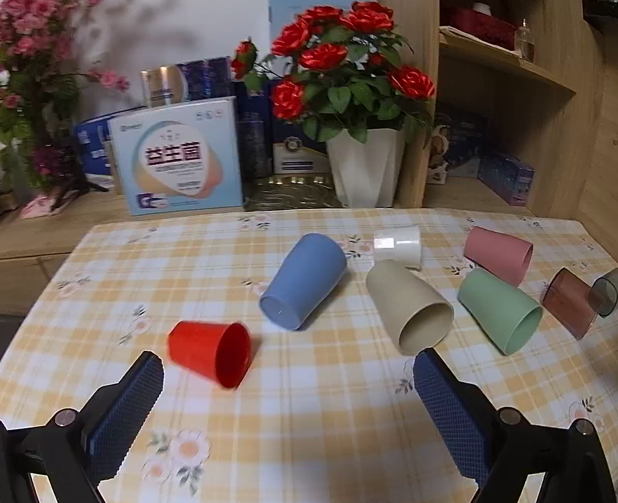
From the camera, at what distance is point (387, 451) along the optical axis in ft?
0.73

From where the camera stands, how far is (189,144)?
0.57 meters

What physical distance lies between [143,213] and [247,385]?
1.731 ft

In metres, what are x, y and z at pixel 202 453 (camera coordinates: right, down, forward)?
(-0.089, 0.174, 0.215)

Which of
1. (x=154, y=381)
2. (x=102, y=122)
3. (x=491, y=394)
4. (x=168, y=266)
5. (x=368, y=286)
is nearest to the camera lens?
(x=154, y=381)

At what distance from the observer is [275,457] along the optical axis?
0.22 m

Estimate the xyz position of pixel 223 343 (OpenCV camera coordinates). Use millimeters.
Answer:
(-80, 86, 277)

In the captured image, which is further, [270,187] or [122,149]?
[270,187]

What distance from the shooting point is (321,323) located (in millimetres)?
352

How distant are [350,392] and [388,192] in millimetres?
434

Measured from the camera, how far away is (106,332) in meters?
0.32

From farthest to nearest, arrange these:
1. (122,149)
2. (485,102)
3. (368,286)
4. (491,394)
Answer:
(485,102) → (122,149) → (368,286) → (491,394)

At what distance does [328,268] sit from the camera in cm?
35.3

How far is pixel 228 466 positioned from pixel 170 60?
921 millimetres

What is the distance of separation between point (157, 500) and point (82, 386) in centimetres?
15.8

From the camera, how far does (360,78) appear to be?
418 mm

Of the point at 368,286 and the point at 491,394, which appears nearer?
the point at 491,394

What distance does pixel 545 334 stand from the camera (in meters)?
0.32

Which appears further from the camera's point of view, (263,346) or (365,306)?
(365,306)

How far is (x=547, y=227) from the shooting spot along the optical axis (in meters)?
0.58

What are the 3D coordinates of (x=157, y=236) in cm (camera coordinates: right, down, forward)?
(-26.8, -2.8, 50.6)

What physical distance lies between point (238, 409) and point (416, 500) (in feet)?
0.59

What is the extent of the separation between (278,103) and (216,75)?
23.4cm
